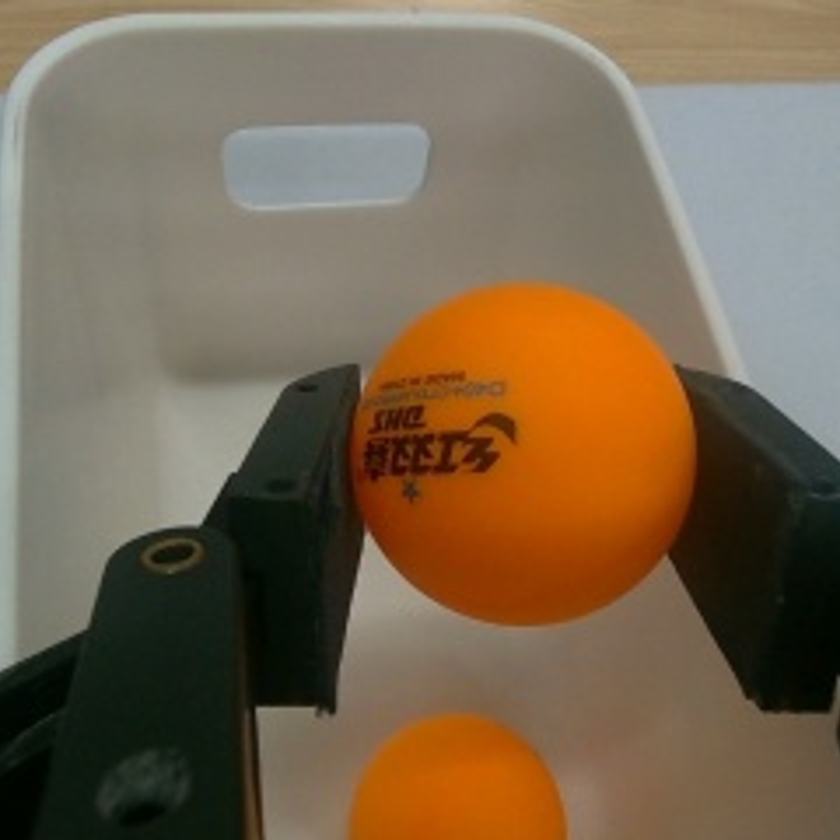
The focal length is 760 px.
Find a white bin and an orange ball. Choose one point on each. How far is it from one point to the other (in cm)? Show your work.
White bin: pixel (225, 260), depth ≈ 16.5 cm
Orange ball: pixel (456, 778), depth ≈ 13.9 cm
Difference in the image plane ≈ 11.2 cm
Depth difference = 16.5 - 13.9 = 2.6 cm
Straight-line distance = √(difference in the image plane² + depth difference²) = √(11.2² + 2.6²) = 11.5 cm
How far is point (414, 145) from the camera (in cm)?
24.5
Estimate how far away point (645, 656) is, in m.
0.141
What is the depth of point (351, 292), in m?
0.181
